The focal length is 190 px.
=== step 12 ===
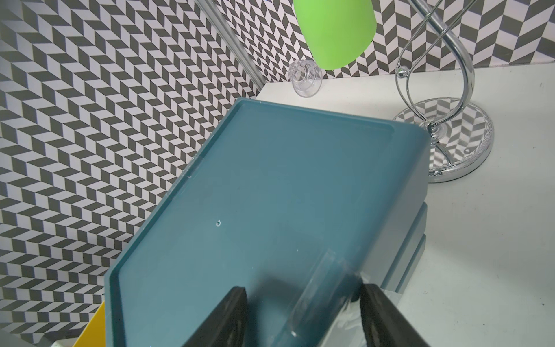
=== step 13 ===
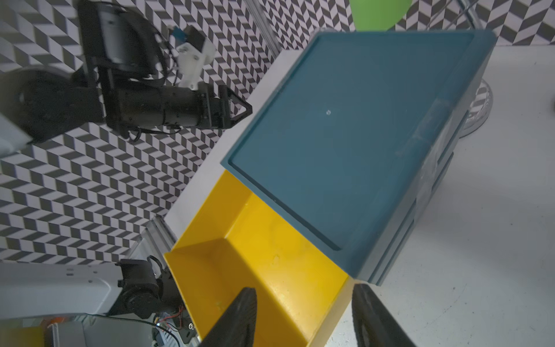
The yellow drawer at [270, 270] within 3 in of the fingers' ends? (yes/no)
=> No
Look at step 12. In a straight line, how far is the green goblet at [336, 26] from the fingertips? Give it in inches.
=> 9.6
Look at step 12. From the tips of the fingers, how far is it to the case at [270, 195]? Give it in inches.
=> 2.1
